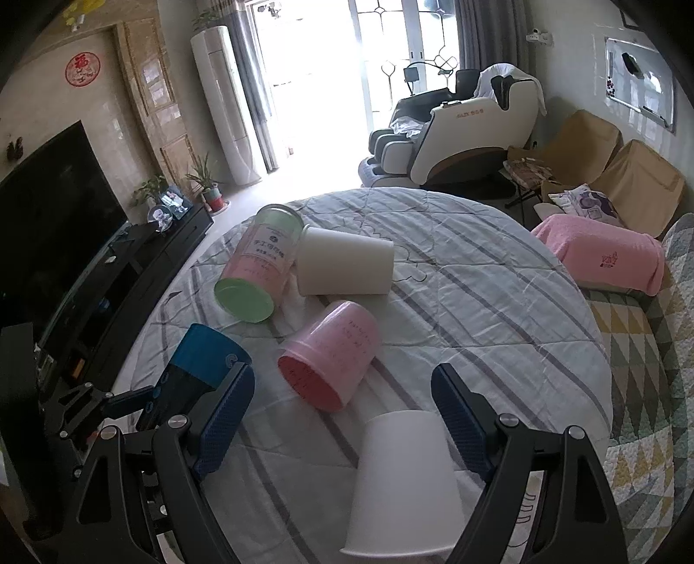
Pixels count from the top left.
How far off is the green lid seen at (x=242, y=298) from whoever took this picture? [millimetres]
240 mm
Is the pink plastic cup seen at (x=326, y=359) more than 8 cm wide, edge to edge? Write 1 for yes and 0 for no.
0
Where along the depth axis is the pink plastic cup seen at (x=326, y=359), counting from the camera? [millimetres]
165 mm
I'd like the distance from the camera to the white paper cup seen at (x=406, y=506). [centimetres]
9.5 cm
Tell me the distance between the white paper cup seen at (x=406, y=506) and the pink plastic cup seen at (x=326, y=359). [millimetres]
100 mm
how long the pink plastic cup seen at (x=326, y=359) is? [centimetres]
8.2 cm
